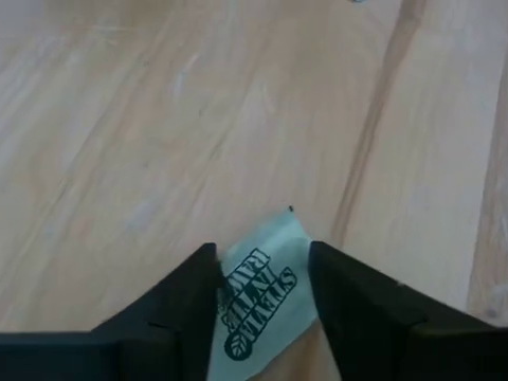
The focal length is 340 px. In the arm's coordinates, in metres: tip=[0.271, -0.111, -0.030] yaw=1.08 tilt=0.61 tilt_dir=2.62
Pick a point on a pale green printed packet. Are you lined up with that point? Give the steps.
Pale green printed packet: at (260, 305)
Going straight down, the gripper lands at: (261, 253)
Offset right in the image ≈ -0.002 m
Offset up in the image ≈ -0.015 m
Image right, in the arm's axes = (cos(yaw), sin(yaw)) = (cos(1.08), sin(1.08)) = (0.471, 0.882)
Image up, in the arm's axes = (-sin(yaw), cos(yaw)) = (-0.882, 0.471)
Move = offset right × image right + offset up × image up = -0.002 × (0.471, 0.882) + (-0.015) × (-0.882, 0.471) = (0.012, -0.009) m
Target = tip + move = (0.271, -0.111) + (0.012, -0.009) = (0.283, -0.120) m
Distance to move = √(0.012² + (-0.009)²) = 0.015 m
Lined up (within 0.02 m)? 0.015 < 0.02, so yes
